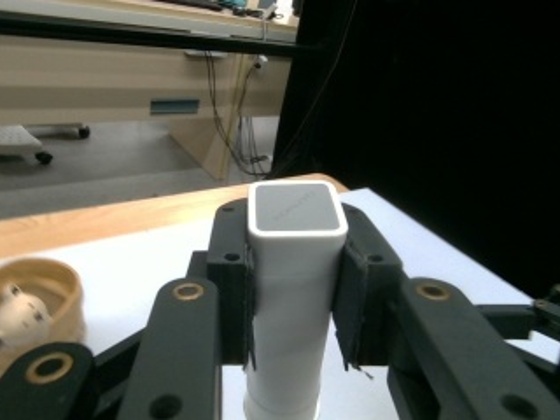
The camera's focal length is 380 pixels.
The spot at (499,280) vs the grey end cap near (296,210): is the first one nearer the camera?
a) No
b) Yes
a
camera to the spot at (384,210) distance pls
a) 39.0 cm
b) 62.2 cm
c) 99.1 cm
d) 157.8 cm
b
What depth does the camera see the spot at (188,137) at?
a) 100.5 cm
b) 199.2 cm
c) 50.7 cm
b
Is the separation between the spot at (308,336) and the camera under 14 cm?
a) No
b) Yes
b
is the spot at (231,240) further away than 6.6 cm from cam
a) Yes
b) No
a
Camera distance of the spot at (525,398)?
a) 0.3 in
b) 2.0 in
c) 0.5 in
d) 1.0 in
b
